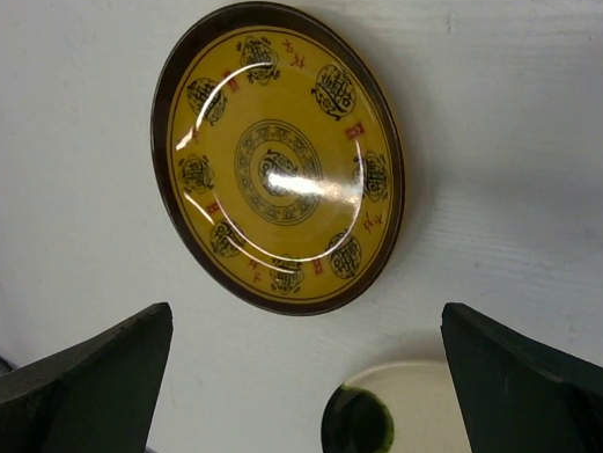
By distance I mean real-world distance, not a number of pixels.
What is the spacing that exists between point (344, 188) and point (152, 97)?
0.134 m

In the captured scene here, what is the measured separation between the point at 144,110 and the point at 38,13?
0.356ft

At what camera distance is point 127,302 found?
0.357 metres

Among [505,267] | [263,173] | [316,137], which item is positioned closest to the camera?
[505,267]

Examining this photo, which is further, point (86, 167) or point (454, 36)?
point (86, 167)

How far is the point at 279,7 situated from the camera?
198mm

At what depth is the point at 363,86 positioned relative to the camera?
190 mm

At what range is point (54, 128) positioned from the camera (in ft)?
1.105

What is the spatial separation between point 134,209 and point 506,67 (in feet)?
0.803

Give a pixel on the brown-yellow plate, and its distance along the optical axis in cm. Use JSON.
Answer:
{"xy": [278, 159], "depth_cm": 23.2}

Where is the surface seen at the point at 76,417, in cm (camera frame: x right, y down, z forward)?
(-4.4, 3.8, 8.8)

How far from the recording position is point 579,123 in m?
0.158

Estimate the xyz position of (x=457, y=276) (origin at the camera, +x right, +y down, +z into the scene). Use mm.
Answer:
(70, 22, 200)

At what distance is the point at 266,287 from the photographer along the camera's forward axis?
0.254 metres

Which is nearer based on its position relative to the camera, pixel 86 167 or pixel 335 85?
pixel 335 85

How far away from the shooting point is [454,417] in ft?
0.726

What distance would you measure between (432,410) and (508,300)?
0.075 m

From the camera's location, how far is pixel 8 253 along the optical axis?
45.0 centimetres
